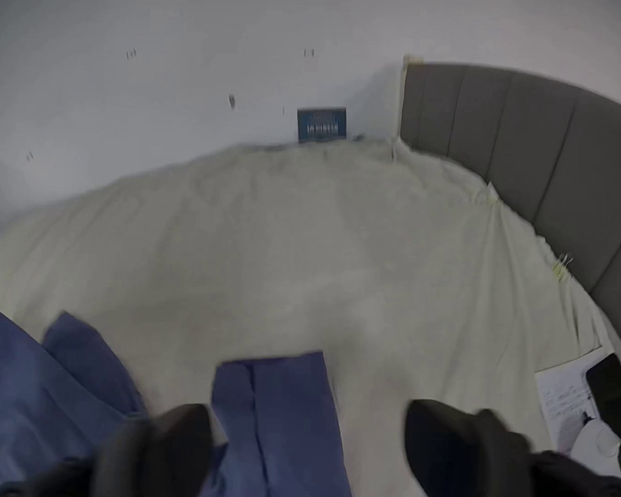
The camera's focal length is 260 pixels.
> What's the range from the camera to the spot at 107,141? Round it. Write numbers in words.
seventy-six centimetres
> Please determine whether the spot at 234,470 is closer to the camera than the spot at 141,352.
yes
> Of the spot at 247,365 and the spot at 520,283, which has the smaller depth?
the spot at 247,365
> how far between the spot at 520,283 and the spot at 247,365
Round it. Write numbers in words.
thirty-four centimetres
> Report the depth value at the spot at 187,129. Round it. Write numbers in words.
eighty-two centimetres
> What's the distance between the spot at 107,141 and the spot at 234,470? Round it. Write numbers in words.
one hundred thirteen centimetres
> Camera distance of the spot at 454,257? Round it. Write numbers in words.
thirty-one centimetres
